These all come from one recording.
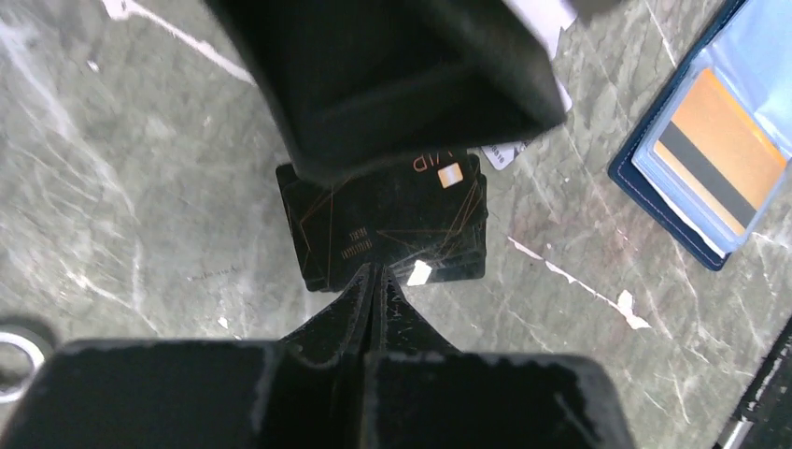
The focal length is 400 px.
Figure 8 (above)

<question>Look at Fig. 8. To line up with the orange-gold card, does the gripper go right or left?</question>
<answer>Right</answer>
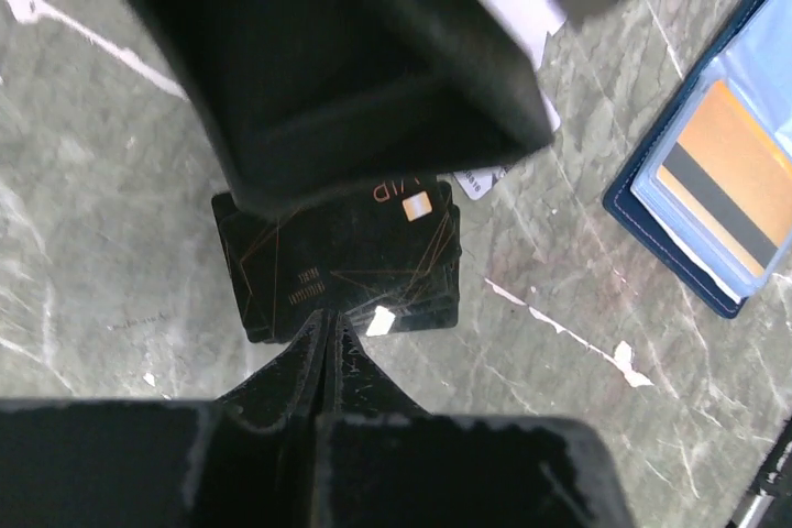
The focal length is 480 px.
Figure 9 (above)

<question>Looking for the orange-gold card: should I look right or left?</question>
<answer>Right</answer>
